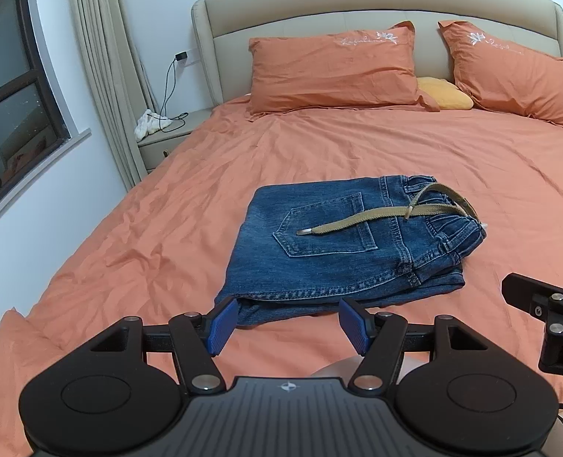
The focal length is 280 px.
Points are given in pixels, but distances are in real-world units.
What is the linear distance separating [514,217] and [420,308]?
0.908 feet

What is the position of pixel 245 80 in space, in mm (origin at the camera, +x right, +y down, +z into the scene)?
(-178, -721, 1190)

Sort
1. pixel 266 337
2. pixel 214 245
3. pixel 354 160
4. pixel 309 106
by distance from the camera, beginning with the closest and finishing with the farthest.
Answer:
pixel 266 337 → pixel 214 245 → pixel 354 160 → pixel 309 106

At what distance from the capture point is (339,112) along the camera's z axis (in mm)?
830

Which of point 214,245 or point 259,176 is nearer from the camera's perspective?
point 214,245

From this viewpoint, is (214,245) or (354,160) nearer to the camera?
(214,245)

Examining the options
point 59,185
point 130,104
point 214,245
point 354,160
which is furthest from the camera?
point 130,104

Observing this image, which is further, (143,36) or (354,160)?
(143,36)

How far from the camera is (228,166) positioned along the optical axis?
26.63 inches

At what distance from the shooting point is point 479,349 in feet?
0.21

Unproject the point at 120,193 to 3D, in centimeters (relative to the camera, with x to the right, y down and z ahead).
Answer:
(-101.4, -22.6, 149.8)

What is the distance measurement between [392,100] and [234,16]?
0.89m

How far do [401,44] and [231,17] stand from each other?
817 millimetres

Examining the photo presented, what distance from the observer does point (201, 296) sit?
0.37 m

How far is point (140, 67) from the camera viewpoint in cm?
136.2

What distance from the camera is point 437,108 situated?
0.74 metres

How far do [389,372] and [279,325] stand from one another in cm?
25.2

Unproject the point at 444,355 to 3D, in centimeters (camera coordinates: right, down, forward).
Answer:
(4.7, 3.6, 6.2)

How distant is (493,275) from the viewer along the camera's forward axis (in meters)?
0.29

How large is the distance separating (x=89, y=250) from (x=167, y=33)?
1.43 metres

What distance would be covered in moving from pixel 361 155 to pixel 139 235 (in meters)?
0.52

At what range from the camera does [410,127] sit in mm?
667

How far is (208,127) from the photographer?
101.1 cm
